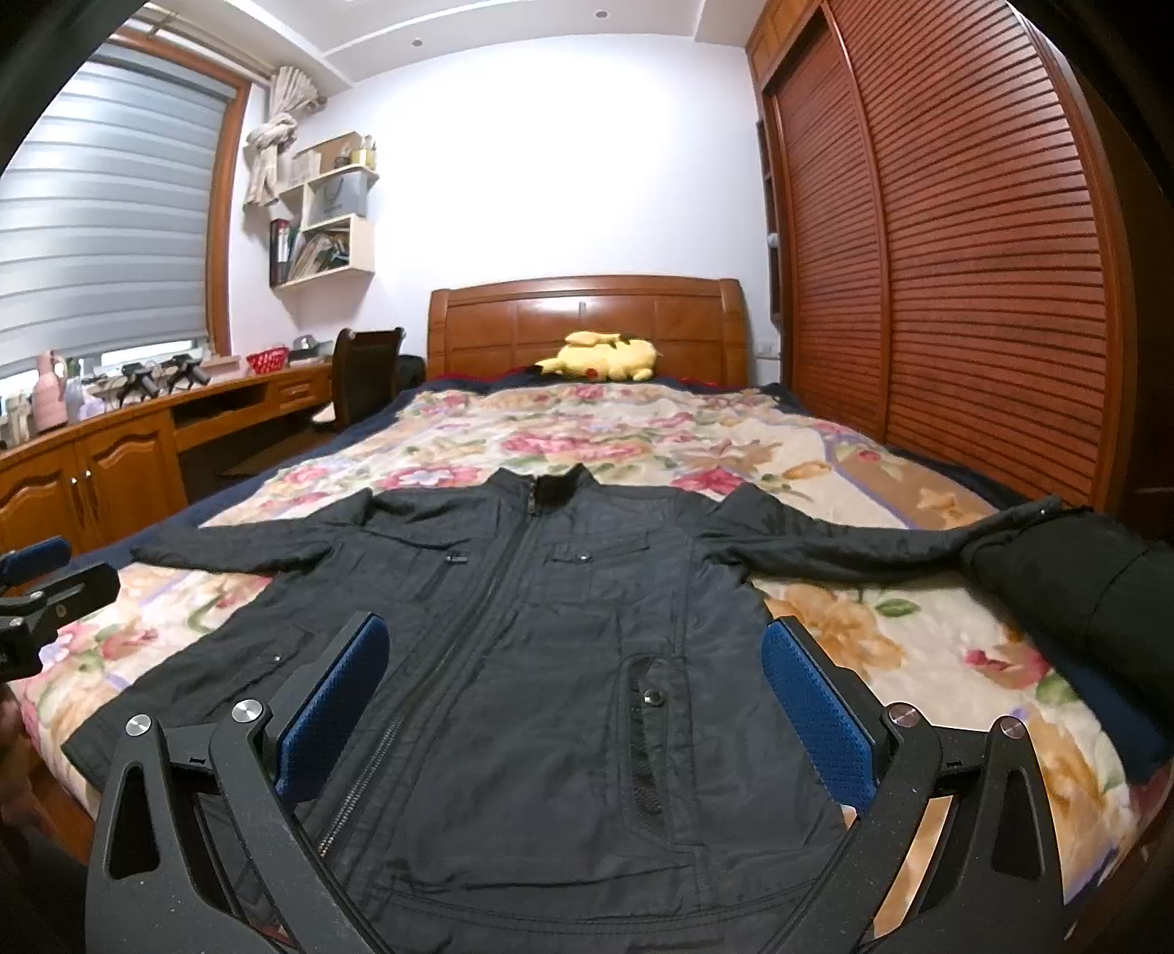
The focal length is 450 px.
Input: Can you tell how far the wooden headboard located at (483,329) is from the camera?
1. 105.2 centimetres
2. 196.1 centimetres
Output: 2
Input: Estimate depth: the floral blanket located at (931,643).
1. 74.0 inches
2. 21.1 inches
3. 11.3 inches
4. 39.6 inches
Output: 3
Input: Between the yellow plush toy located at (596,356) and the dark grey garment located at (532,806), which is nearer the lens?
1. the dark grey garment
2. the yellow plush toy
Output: 1
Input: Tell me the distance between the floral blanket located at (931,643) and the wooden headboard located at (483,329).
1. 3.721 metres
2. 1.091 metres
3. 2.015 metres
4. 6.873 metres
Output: 3
